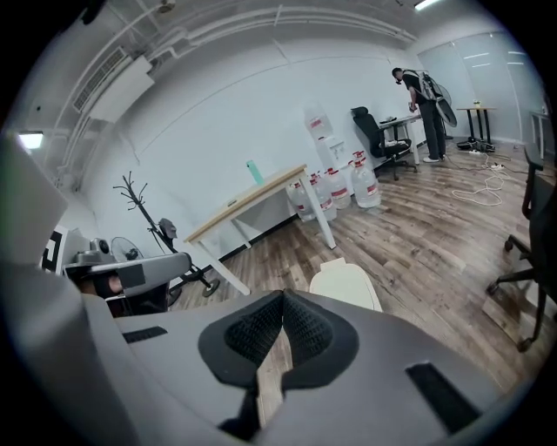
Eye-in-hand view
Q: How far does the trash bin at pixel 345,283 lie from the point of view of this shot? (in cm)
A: 46 cm from the camera.
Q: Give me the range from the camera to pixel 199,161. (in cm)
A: Somewhere near 165 cm.
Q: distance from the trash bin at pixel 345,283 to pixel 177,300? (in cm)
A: It's about 268 cm.
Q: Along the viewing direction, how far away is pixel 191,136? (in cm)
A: Estimated at 150 cm.
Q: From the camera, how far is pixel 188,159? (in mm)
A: It's about 1606 mm away.
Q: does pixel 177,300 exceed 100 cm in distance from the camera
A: yep
